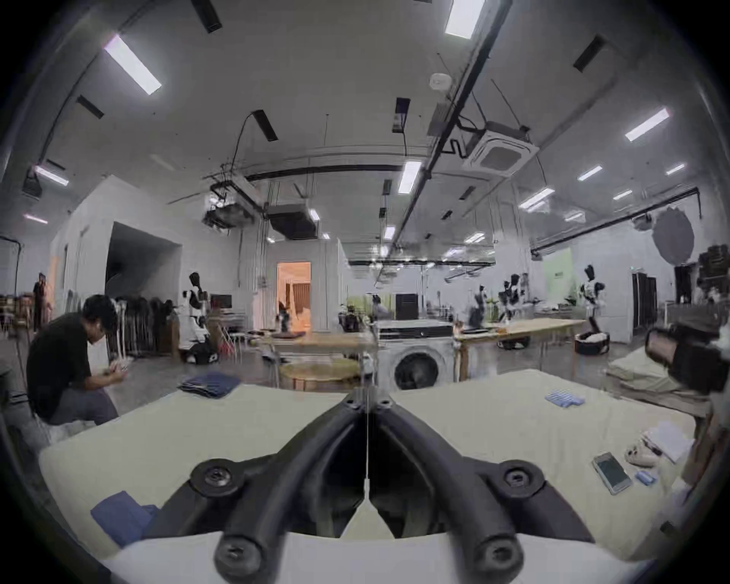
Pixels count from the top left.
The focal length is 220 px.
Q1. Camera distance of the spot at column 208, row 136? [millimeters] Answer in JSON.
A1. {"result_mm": 3690}

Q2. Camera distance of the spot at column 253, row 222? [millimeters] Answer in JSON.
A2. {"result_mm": 5660}

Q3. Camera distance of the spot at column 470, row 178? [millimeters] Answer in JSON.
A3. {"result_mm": 6378}

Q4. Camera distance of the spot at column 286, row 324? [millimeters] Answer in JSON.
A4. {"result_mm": 3700}

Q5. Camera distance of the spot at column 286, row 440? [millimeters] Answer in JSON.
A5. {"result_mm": 567}

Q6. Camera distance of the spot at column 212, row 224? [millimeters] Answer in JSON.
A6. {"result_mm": 5093}

